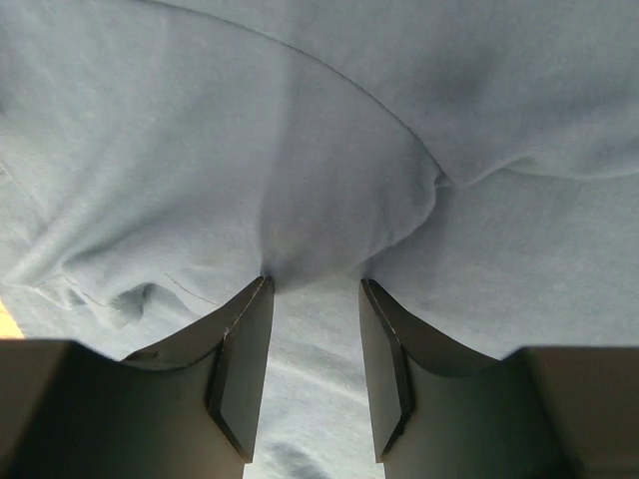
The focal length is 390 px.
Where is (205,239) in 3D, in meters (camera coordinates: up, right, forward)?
(0.000, -0.048, 0.162)

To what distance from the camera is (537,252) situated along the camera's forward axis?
0.399ft

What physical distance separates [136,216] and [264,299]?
82 millimetres

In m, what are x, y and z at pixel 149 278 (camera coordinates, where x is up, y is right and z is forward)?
(-0.018, -0.079, 0.179)

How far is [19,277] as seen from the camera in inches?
8.26

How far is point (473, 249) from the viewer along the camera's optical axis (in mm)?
129

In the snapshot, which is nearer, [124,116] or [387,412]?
[387,412]

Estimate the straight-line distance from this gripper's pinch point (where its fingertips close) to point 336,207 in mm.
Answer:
33

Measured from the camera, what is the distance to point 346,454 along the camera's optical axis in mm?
210

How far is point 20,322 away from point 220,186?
0.701 feet

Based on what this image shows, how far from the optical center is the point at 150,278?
0.589 ft

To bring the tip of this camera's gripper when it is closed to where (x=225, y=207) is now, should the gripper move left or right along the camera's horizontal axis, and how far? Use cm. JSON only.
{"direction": "left", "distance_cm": 3.5}

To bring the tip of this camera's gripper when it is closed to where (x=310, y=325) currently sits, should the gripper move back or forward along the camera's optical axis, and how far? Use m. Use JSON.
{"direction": "forward", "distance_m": 0.022}

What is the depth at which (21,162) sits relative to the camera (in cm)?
18.4

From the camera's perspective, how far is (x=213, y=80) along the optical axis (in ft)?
0.428

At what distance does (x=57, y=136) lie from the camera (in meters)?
0.169

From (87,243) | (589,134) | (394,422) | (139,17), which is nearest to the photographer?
(394,422)

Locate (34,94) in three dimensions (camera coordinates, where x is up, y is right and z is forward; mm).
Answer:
(60, -119, 161)

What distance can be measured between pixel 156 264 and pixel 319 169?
9.1 centimetres

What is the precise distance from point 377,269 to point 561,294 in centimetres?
6.1

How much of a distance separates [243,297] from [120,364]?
0.235 feet

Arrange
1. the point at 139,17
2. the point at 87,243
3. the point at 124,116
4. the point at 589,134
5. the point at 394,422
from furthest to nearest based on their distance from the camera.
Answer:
the point at 87,243 > the point at 124,116 > the point at 139,17 > the point at 589,134 > the point at 394,422

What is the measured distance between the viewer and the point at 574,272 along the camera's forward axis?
0.121 meters

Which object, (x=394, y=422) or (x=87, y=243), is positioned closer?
(x=394, y=422)

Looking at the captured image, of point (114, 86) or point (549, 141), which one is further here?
point (114, 86)

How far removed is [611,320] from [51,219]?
9.66 inches

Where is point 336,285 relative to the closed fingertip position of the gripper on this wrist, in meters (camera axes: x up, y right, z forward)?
(-0.001, 0.009, 0.006)
